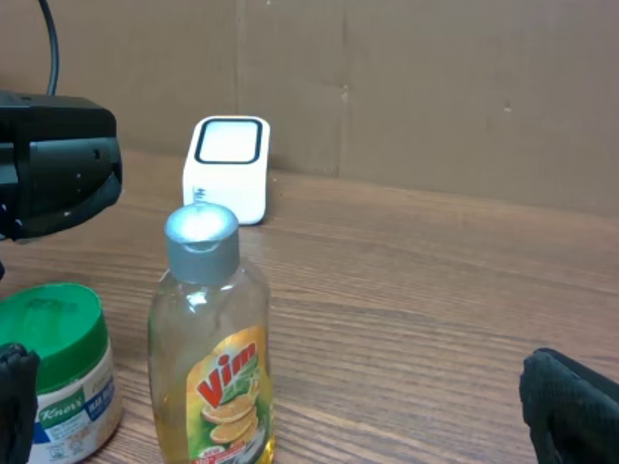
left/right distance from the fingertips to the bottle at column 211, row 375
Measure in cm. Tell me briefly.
3.7 cm left, approximately.
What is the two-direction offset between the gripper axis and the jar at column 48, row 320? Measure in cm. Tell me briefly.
It's 13.4 cm left and 10.1 cm down.
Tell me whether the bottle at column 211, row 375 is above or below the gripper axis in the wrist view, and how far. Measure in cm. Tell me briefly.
It's 9.5 cm down.
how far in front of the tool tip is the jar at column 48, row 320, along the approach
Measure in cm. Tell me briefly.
The jar at column 48, row 320: 13.8 cm.
